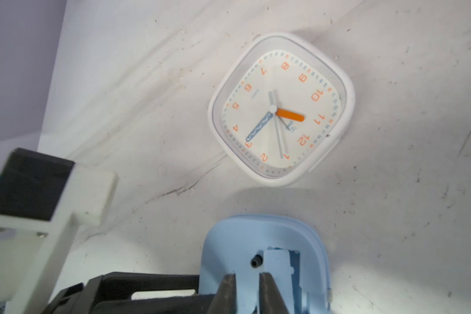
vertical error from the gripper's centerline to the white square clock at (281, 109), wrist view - 62 millimetres up
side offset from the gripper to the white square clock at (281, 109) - 25 millimetres right
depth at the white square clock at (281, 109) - 144 millimetres
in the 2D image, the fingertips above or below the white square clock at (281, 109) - below
